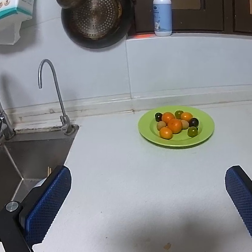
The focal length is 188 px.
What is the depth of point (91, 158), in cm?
44.8
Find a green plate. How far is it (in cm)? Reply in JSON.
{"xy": [204, 139], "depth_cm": 46.2}
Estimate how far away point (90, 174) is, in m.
0.399
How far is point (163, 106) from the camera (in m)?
0.664
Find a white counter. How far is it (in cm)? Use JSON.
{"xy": [120, 181], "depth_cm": 37.8}
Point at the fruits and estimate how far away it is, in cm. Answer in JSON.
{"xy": [175, 125], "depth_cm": 50.0}
